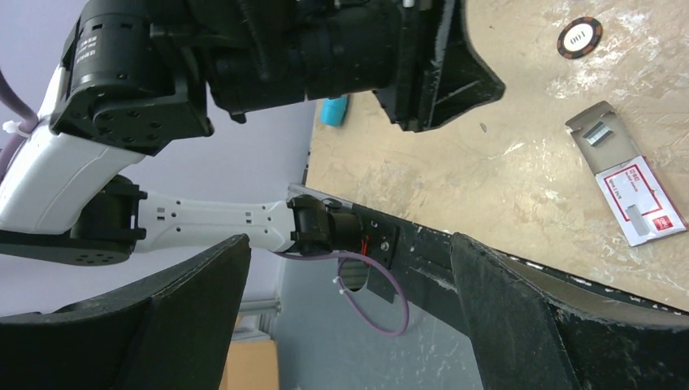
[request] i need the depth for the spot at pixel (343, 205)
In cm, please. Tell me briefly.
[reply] Close to 66.1cm.
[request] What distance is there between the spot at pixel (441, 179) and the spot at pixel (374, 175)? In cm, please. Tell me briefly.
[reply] approx 14.6cm
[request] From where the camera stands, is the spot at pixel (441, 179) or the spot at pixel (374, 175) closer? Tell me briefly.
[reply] Should be the spot at pixel (441, 179).
